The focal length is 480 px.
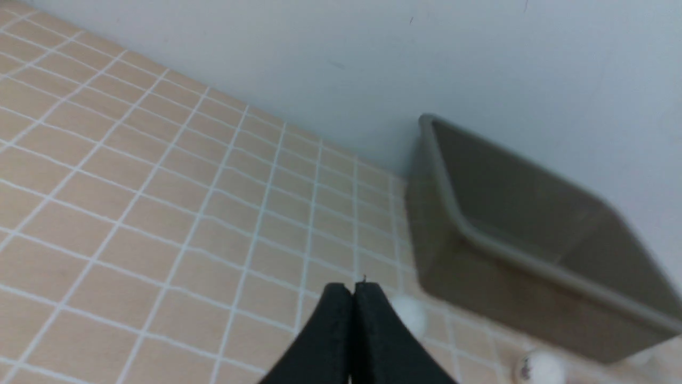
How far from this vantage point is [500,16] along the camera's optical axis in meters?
0.515

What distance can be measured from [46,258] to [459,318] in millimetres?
339

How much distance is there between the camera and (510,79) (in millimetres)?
553

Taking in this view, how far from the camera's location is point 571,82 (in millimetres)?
552

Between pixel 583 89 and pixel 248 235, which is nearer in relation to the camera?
pixel 248 235

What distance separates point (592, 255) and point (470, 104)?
246 mm

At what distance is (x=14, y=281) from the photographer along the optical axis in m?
0.274

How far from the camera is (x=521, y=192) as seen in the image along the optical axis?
605 millimetres

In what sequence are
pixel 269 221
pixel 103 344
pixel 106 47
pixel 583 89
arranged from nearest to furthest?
pixel 103 344
pixel 269 221
pixel 106 47
pixel 583 89

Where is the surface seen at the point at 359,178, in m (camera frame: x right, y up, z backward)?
(0.020, 0.023, -0.565)

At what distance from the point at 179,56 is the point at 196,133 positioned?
0.129 meters

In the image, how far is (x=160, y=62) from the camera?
1.825 feet

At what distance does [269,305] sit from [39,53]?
0.335 m

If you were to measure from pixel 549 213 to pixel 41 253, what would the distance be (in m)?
0.556

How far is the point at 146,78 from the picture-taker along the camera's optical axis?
51.2 centimetres

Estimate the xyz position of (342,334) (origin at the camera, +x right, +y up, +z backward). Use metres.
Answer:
(0.000, -0.025, -0.089)

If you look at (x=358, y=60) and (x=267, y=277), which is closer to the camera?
(x=267, y=277)

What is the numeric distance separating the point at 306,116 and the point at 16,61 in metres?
0.293

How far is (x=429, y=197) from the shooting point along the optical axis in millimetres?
473

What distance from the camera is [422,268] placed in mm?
455

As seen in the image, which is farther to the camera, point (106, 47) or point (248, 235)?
point (106, 47)

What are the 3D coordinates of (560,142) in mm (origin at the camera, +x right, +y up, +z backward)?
(268, 69, -594)

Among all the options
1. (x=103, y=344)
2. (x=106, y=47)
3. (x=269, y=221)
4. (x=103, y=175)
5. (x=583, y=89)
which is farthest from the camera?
(x=583, y=89)
